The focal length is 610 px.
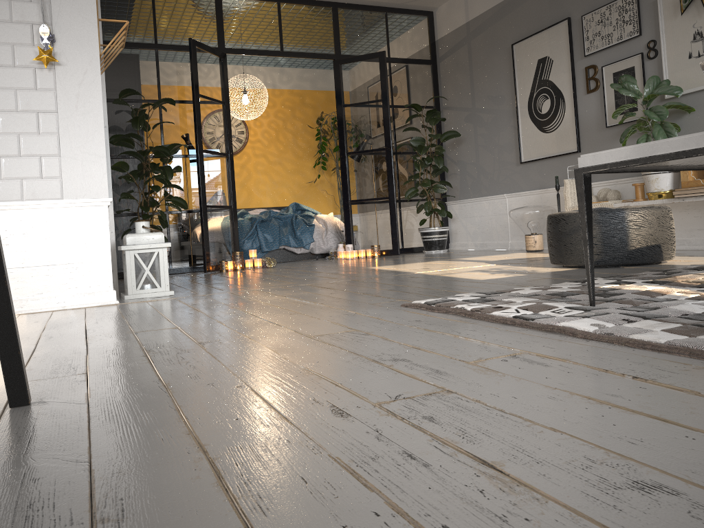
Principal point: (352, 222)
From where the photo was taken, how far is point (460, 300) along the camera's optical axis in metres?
2.29

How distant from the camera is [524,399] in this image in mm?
1067

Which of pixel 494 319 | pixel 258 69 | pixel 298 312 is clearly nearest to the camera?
pixel 494 319

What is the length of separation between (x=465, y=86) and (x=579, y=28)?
180 cm

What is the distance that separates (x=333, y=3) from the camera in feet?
23.3

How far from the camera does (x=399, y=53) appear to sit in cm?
743

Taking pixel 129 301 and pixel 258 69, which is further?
pixel 258 69

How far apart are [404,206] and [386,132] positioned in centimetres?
101

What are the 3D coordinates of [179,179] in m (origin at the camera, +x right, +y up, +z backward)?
(-1.79, 0.45, -6.31)

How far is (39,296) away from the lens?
3271 mm

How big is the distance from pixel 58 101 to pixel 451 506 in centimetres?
330

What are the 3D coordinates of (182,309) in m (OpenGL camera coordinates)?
(-0.81, -0.41, -2.91)

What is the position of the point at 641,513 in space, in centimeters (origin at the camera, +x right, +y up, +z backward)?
(30, -31, -64)

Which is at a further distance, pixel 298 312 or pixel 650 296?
pixel 298 312

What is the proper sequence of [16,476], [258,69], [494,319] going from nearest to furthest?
[16,476], [494,319], [258,69]

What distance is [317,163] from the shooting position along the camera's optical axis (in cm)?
978

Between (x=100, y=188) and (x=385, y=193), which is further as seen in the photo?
(x=385, y=193)

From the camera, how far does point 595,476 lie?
74cm

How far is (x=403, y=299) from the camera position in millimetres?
2676

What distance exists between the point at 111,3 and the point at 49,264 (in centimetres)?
380

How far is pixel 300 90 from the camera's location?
9.72m

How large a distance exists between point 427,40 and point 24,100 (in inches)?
211

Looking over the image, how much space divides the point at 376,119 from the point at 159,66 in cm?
239
